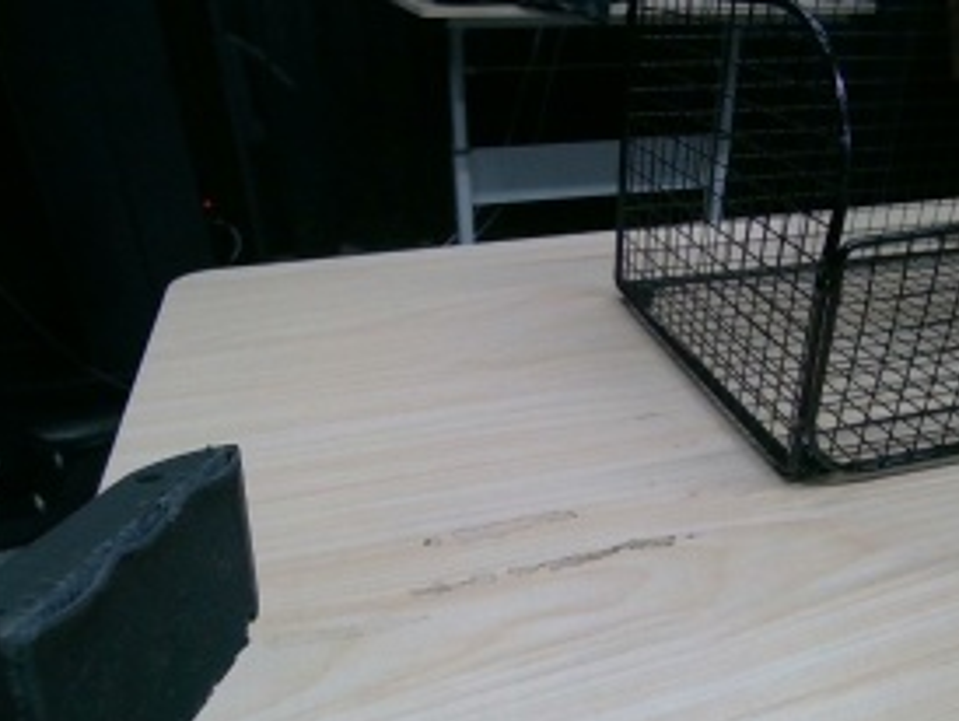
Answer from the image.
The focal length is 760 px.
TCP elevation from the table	0.112 meters
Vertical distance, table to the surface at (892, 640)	0.000 meters
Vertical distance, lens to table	0.177 meters
